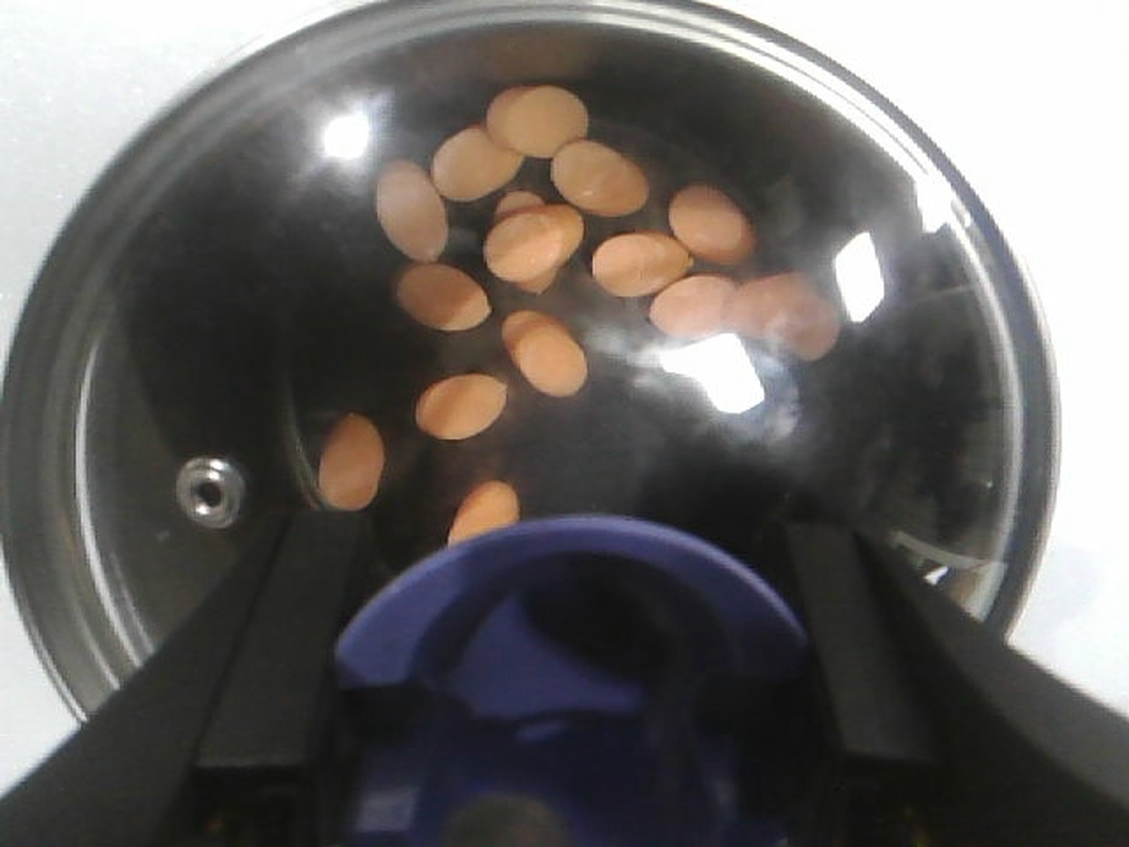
breadth of the ham:
1.9 centimeters
sensor-to-ham distance:
22.0 centimeters
